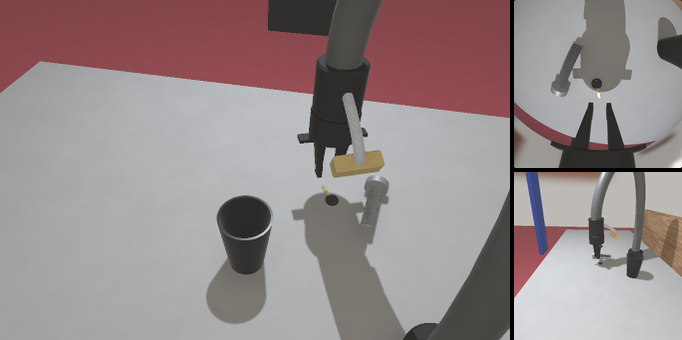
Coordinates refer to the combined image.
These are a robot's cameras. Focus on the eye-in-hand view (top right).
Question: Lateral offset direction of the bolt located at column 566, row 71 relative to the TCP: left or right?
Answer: Confirmed: left.

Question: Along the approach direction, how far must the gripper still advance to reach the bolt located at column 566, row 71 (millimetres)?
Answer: Estimated 21 mm.

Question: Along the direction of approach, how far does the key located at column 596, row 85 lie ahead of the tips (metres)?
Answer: Roughly 0.041 m ahead of the tips.

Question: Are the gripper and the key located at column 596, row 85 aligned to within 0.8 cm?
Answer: Nope.

